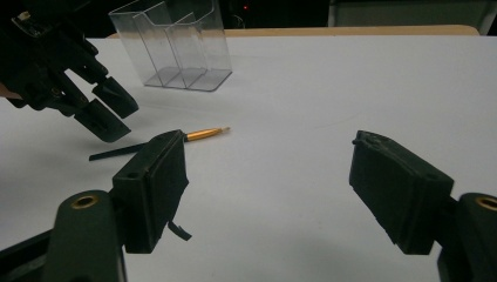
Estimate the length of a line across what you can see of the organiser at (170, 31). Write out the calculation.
True size ≈ 13.5 cm
Edges: (124, 45), (226, 45)
Size in pixels = 226 − 124 = 102 px
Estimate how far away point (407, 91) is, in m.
0.26
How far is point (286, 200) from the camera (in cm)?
18.9
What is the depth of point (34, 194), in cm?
23.8
